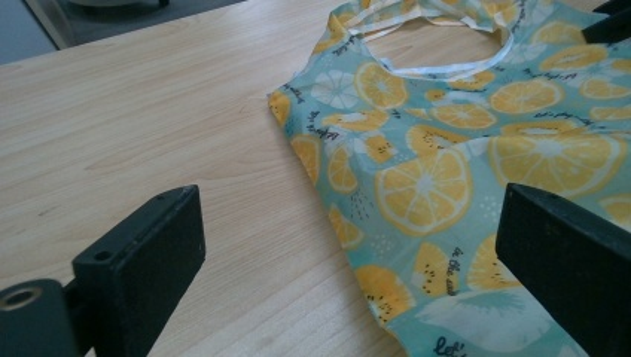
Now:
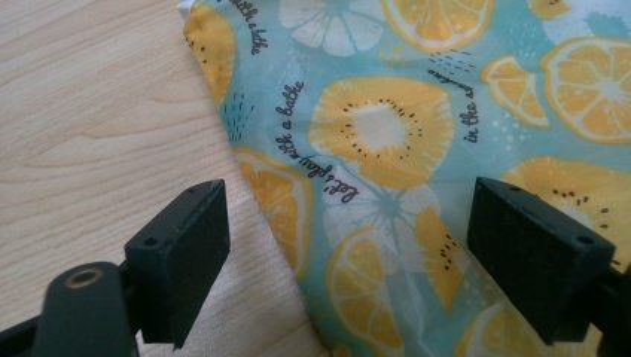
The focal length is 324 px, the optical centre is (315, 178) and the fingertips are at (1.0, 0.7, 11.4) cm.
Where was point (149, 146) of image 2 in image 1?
[237, 182]
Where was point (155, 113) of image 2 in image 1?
[240, 168]
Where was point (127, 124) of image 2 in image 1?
[225, 172]
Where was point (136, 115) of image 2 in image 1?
[229, 169]
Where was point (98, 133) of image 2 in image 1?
[210, 176]
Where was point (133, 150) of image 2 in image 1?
[229, 184]
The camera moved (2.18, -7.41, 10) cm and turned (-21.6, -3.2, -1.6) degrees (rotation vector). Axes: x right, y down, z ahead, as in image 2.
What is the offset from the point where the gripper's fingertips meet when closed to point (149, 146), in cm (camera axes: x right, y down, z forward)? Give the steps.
Match in image 1: (237, 182)
Lens distortion: small
Without the rotation = (237, 182) rotated by (21.6, 3.2, 1.6) degrees = (253, 53)
Shift in x = 253 - 149 = 104 px
Pixels from centre = 253 - 315 = -62 px
Depth = (focal length * move right - pixels from centre * move ahead) / shift = (324 * 2.18 - (-62) * 10) / 104 = (706.32 - (-620)) / 104 = 1326.32 / 104 = 12.8 cm
Right of the camera = (x - centre x) * depth / focal length = (149 - 315) * 12.8 / 324 = -6.6 cm
Down from the camera = (y - centre y) * depth / focal length = (146 - 178) * 12.8 / 324 = -1.3 cm
Offset = (right, down, depth) - fingertips = (-6.6, -1.3, 12.8) - (1.0, 0.7, 11.4) = (-7.6, -2.0, 1.4) cm
Would the fingertips close on that exact spot? no
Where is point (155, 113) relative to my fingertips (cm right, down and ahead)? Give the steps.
Match in image 1: (240, 168)
Lens distortion: small
Without the rotation = (240, 168) rotated by (21.6, 3.2, 1.6) degrees = (255, 37)
Shift in x = 255 - 155 = 100 px
Pixels from centre = 255 - 315 = -60 px
Depth = (focal length * move right - pixels from centre * move ahead) / shift = (324 * 2.18 - (-60) * 10) / 100 = (706.32 - (-600)) / 100 = 1306.32 / 100 = 13.1 cm
Right of the camera = (x - centre x) * depth / focal length = (155 - 315) * 13.1 / 324 = -6.5 cm
Down from the camera = (y - centre y) * depth / focal length = (113 - 178) * 13.1 / 324 = -2.6 cm
Offset = (right, down, depth) - fingertips = (-6.5, -2.6, 13.1) - (1.0, 0.7, 11.4) = (-7.5, -3.3, 1.7) cm
Would the fingertips close on that exact spot? no
